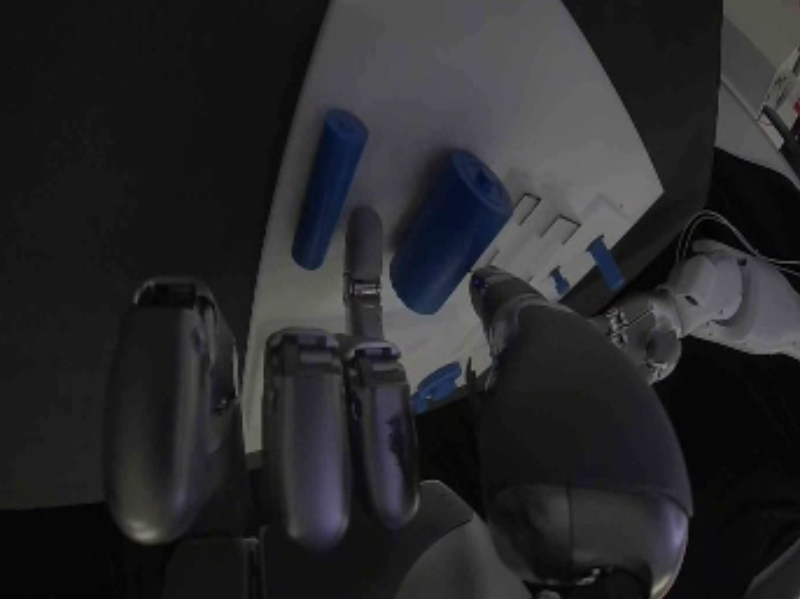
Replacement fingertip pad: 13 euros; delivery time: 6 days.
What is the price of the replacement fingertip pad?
13 euros
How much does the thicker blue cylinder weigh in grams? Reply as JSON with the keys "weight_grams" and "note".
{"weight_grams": null, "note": "The weight can't be told from the photo."}
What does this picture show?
A dim view past a robotic hand's metallic fingers shows two blue cylinders and some smaller blue pieces on a white surface, with a white robotic arm at the right.
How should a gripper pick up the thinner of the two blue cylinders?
Gently, gripping across its sides
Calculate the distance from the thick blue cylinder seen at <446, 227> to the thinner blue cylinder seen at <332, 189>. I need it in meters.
0.040
